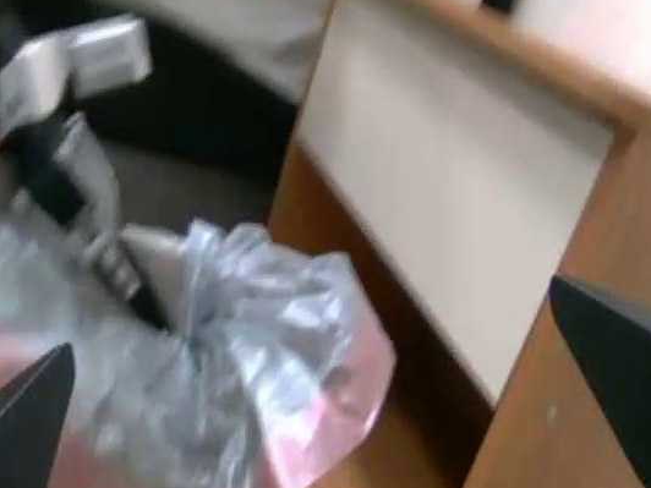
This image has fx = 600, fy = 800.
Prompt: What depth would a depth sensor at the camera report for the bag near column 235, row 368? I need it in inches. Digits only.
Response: 10.2

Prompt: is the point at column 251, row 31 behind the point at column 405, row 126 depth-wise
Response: Yes

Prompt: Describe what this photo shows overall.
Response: A blurry close-up shows a crinkled, see-through plastic bag with some pink on it, gathered at a narrow neck. A black and silver mechanical part reaches in from the left, and a piece of brown wooden furniture with a pale panel stands on the right. Dark gripper tips show at the left and right edges.

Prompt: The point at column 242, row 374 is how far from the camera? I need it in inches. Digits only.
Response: 10.1

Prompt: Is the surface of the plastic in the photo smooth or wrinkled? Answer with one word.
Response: Wrinkled

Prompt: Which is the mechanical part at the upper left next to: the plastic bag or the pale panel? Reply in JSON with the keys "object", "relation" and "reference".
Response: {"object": "mechanical part", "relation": "next to", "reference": "plastic bag"}

